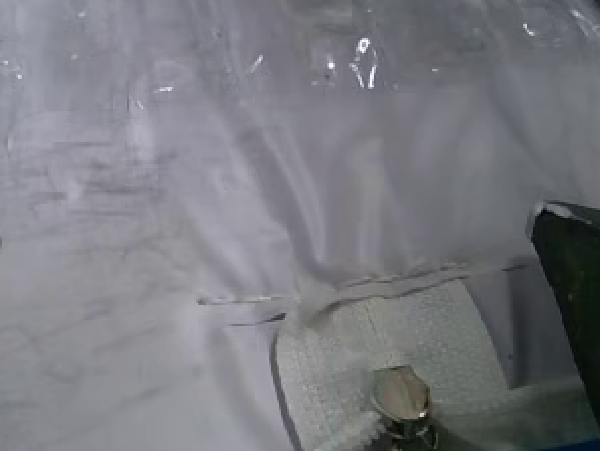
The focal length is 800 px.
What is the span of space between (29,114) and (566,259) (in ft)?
0.274

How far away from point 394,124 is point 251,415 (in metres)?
0.050

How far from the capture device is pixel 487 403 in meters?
0.098

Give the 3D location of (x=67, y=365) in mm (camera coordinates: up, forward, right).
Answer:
(-18, 101, -30)

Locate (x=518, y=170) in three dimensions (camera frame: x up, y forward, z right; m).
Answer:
(0.008, 0.117, 0.031)

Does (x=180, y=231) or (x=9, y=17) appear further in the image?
(x=9, y=17)

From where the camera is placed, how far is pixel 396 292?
0.350ft

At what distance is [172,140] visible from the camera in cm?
12.2

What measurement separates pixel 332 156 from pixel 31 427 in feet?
0.185

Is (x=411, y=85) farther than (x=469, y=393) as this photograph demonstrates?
Yes

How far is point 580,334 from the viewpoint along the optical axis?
3.87 inches

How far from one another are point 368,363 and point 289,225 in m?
0.023

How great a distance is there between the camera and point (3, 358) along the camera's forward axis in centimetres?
10.2

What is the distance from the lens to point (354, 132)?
12.2 cm

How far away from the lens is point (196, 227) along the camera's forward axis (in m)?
0.113

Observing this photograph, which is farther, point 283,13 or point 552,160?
point 283,13

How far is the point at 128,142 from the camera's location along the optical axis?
0.401ft

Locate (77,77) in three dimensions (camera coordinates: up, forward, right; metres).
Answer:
(0.025, 0.131, -0.038)

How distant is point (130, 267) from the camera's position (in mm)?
110

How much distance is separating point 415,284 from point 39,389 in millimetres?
50
